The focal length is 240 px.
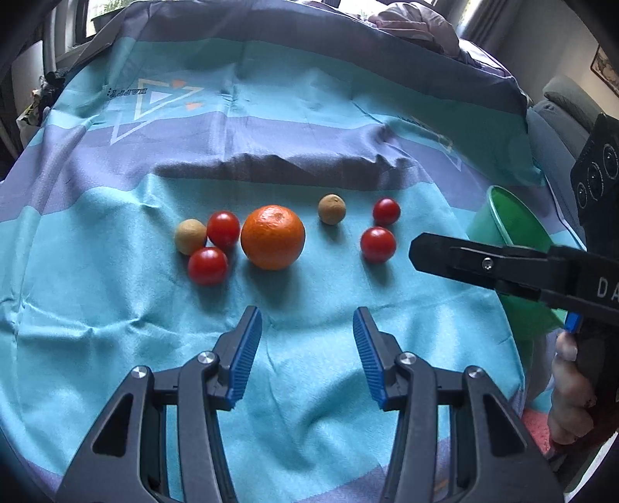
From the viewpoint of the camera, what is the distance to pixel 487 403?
1.95 inches

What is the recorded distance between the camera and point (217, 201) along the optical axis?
0.609 ft

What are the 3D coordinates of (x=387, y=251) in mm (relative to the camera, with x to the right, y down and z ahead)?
(65, -1, 192)

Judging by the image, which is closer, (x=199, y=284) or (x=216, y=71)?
(x=199, y=284)

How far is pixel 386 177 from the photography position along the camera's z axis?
248mm

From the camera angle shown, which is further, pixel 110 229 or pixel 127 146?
pixel 127 146

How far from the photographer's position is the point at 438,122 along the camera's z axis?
1.636 feet

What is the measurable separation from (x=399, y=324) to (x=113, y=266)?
216 millimetres

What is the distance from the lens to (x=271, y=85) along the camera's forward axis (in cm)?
34.8

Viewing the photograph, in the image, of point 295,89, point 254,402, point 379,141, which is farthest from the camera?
point 295,89

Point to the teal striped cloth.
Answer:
[97,310]

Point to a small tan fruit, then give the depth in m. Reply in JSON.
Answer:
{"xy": [190, 236], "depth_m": 0.152}

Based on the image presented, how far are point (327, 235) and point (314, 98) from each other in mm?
303

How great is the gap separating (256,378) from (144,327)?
0.240ft

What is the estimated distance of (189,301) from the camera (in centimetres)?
14.7

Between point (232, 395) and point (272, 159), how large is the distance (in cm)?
19.1

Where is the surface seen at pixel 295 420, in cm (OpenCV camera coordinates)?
(-0.8, 9.4, 11.0)

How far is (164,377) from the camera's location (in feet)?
0.221

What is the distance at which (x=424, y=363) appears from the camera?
7.2 centimetres
